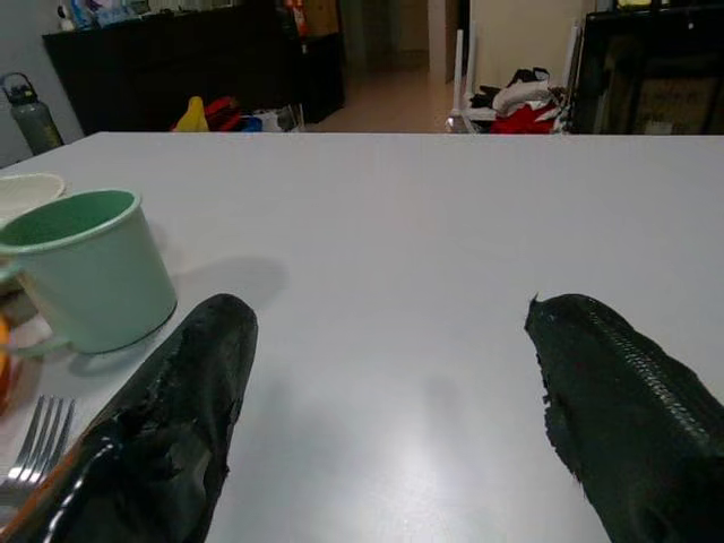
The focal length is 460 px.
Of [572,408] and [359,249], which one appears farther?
[359,249]

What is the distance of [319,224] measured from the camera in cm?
41.3

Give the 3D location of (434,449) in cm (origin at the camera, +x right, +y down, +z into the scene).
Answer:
(3.3, 8.3, 21.0)

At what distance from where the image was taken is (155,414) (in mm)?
62

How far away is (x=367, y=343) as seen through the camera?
27.5 centimetres

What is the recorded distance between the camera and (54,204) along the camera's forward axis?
0.300 meters

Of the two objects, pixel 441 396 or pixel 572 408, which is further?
pixel 441 396

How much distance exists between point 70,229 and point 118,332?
0.082 meters

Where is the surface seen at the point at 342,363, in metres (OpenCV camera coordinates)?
(-0.011, 0.055, 0.263)

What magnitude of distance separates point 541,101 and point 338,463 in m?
1.558

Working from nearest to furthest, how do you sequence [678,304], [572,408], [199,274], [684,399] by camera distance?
[684,399] < [572,408] < [678,304] < [199,274]

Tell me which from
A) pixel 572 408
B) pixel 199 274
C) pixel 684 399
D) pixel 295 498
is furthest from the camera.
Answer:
pixel 199 274

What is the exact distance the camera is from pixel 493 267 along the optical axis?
32.4 cm

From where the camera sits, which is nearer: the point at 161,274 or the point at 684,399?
the point at 684,399

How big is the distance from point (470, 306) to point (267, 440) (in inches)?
5.75

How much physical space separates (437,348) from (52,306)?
0.221 meters

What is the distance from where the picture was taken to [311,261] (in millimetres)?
362

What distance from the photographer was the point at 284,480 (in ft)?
0.676

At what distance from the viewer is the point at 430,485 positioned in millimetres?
196

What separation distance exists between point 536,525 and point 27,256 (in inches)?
10.79

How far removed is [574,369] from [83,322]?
0.902 feet

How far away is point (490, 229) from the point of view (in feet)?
1.215

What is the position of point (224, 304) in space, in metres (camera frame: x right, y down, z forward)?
(-0.027, 0.007, 0.091)
